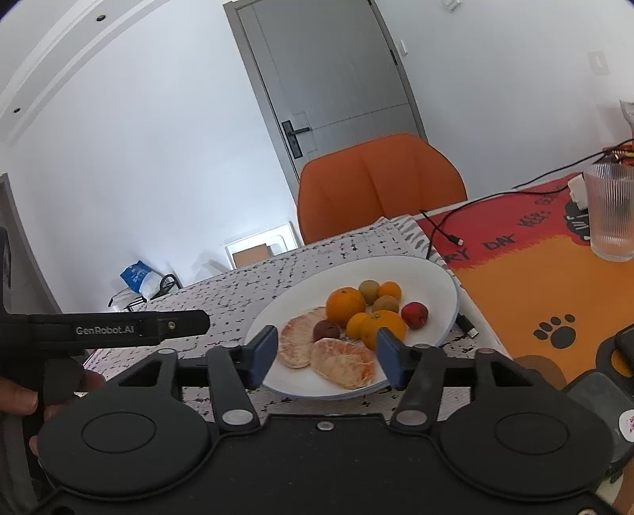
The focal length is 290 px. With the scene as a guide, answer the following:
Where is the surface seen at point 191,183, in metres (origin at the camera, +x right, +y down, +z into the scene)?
(-0.867, -0.504, 1.722)

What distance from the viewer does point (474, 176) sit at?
47.24 inches

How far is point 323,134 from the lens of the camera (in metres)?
1.624

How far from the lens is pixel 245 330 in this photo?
14.54 inches

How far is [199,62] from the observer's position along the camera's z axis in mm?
1419

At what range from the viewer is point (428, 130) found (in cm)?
154.5

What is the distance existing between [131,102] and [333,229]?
181.6cm

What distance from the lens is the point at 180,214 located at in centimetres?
179.9

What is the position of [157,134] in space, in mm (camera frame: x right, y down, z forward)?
(-1101, -836, 1584)

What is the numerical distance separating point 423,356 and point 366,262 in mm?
265

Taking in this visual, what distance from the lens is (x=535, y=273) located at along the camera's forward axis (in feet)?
0.892

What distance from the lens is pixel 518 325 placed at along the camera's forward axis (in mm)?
222

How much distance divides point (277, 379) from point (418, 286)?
0.163 metres

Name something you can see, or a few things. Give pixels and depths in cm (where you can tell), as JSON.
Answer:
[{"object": "white plate", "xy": [432, 273], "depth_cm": 27.7}, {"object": "red-orange mat", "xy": [527, 277], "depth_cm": 27.2}, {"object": "ribbed glass", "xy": [612, 212]}]

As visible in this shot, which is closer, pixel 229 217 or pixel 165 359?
pixel 165 359

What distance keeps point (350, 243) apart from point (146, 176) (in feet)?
5.897

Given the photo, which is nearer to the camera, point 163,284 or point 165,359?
point 165,359

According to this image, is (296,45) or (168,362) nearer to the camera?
(168,362)
